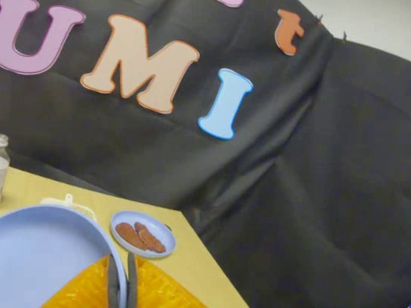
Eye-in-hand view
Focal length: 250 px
Prompt: Depth reading at the tabletop @ (29, 192), in inches?
Response: 19.8

Prompt: Distance of the spot at pixel (111, 178) from camera < 14 inches? (yes/no)
Response: No

Prompt: please estimate depth for the spot at pixel (179, 122)
I need it in inches.
Response: 34.9

Prompt: Tell me how far into the scene the spot at pixel (293, 200) sits, measured from the camera. I need it in inches.
Response: 40.8

Prompt: Please compute the straight-line distance between the tabletop @ (29, 192) and the spot at pixel (179, 122). I need it in inches.
Response: 22.5

Prompt: Estimate the true distance between the spot at pixel (111, 178) and the spot at pixel (293, 200). I need it in inches.
Response: 30.4

